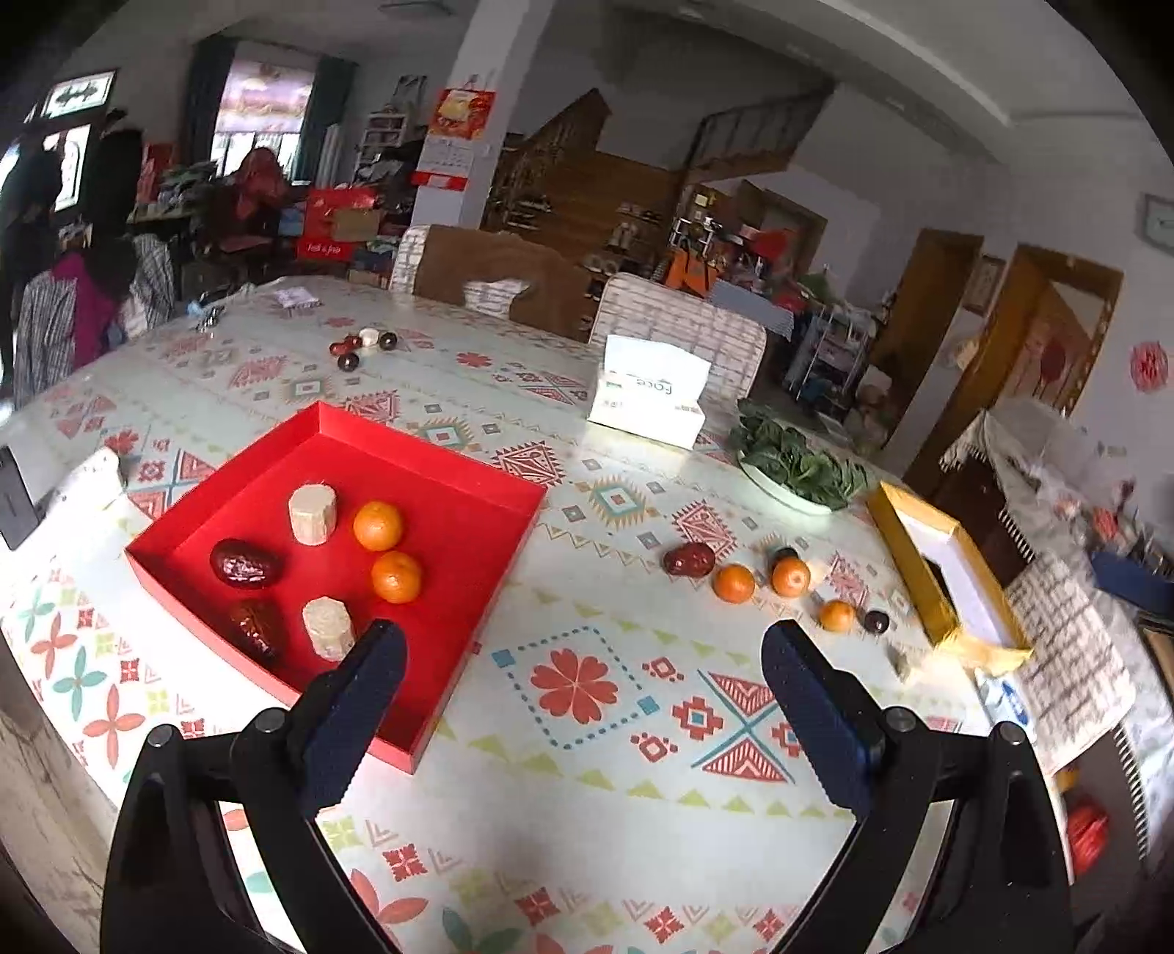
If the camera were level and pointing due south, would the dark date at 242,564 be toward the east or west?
east
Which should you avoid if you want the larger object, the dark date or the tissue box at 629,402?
the dark date
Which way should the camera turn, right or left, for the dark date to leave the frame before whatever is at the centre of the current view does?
right
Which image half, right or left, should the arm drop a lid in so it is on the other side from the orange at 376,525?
right
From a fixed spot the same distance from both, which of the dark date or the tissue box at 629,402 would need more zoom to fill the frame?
the dark date
